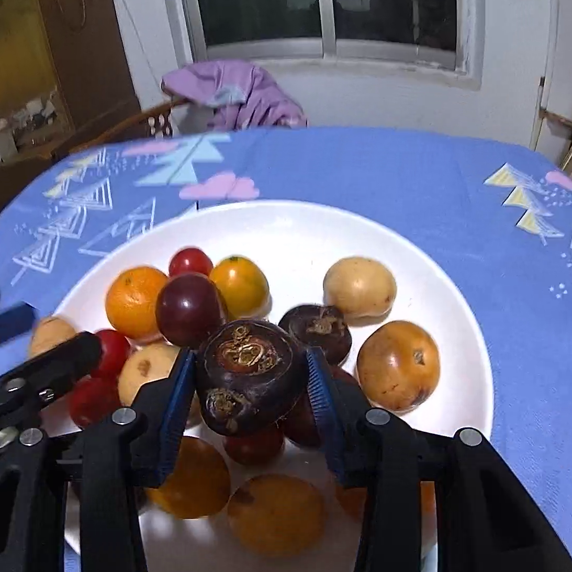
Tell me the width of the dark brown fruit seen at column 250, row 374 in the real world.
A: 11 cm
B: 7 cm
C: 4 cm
C: 4 cm
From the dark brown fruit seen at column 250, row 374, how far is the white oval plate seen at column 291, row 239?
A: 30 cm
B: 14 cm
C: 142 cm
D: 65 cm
B: 14 cm
